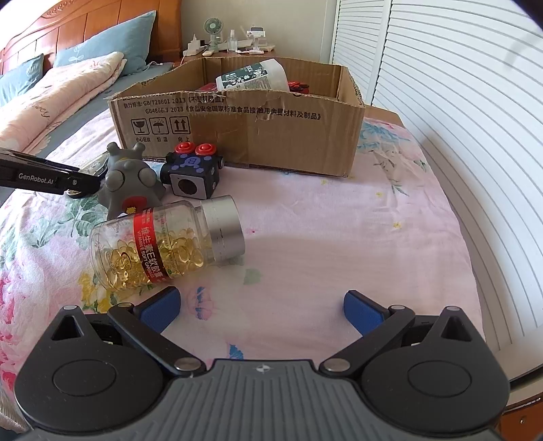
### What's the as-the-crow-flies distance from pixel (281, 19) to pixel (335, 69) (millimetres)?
1174

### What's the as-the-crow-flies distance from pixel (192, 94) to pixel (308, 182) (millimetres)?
133

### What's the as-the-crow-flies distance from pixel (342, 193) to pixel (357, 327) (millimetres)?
135

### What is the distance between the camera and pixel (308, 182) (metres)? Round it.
0.23

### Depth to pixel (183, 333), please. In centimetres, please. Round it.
14

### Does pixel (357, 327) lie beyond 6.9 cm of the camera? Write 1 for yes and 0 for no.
1

